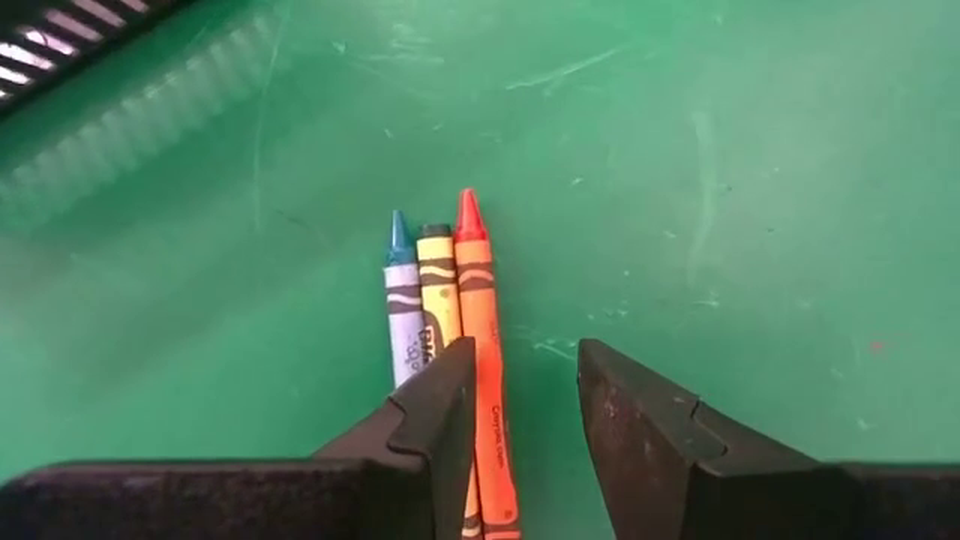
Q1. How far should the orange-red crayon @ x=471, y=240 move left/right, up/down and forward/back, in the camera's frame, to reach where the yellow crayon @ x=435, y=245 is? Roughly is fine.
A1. Left by 8 millimeters / down by 1 millimeter / back by 0 millimeters

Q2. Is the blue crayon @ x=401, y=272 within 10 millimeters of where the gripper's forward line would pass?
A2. Nope

